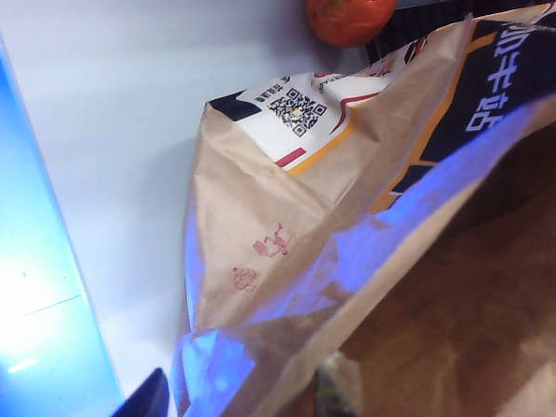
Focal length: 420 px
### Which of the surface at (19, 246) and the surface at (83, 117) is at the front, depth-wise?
The surface at (83, 117) is nearer the lens.

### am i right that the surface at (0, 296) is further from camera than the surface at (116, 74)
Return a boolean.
true

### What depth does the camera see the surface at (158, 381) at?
About 0.087 m.

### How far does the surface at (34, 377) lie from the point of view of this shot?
Its depth is about 0.883 m.

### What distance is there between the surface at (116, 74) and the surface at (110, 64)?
I'd say 0.007 m.

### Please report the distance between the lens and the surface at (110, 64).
About 0.292 m from the camera.

